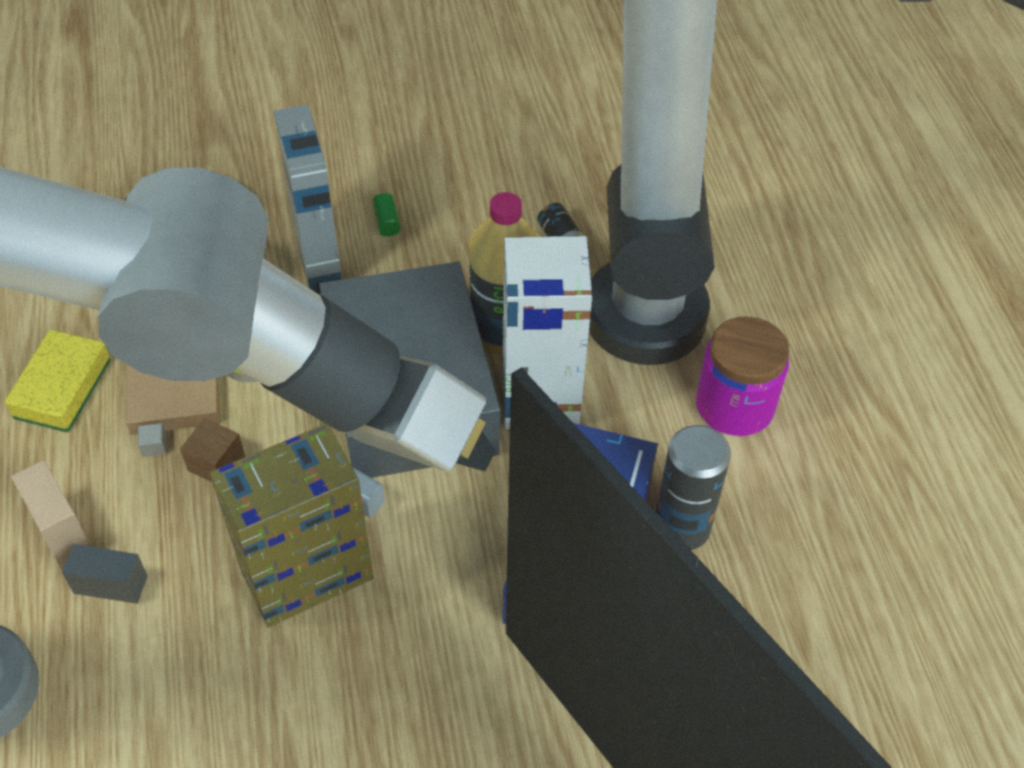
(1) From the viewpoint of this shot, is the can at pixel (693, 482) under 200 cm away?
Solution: yes
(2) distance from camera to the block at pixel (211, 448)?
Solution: The camera is 121.9 cm from the block at pixel (211, 448).
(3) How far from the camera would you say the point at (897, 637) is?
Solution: Estimated at 115.9 cm.
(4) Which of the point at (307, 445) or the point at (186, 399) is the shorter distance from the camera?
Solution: The point at (307, 445) is closest.
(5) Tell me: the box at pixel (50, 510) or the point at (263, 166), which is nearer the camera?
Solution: The nearer one is the box at pixel (50, 510).
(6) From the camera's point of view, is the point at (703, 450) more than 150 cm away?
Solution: no
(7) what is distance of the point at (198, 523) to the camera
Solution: Around 121.7 cm.
